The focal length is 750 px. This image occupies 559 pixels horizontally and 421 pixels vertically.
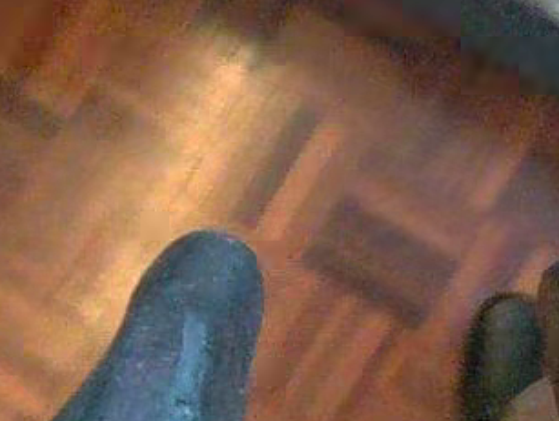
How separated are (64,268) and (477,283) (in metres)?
0.393

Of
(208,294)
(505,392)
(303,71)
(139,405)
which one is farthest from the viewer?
(303,71)

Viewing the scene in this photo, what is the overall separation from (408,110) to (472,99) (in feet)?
0.198

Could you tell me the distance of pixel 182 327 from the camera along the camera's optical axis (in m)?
0.074

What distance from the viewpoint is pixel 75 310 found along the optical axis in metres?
0.715

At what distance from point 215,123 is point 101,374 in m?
0.649

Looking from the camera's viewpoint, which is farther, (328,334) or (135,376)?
(328,334)

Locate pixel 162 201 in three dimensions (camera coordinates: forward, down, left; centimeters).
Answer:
(71.1, -0.8, 11.1)

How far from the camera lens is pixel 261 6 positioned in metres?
0.707

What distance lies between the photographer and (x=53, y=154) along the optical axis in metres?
0.731

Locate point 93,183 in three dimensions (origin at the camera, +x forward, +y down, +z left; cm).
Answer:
(72.2, -2.5, 17.8)

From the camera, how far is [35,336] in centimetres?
71.9

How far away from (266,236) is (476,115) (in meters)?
0.228

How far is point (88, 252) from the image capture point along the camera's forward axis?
2.353ft

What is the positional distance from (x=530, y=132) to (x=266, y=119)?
0.248m

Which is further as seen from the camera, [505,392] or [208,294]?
[505,392]

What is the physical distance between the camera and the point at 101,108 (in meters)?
0.726

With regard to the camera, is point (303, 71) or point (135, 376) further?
point (303, 71)

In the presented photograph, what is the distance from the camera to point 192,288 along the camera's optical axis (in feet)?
0.274

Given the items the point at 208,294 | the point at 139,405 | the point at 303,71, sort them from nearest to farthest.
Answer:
1. the point at 139,405
2. the point at 208,294
3. the point at 303,71

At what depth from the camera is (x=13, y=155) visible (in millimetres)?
738

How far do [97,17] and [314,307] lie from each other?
34.9 centimetres

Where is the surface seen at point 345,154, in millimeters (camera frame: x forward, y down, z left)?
(694, -53, -61)
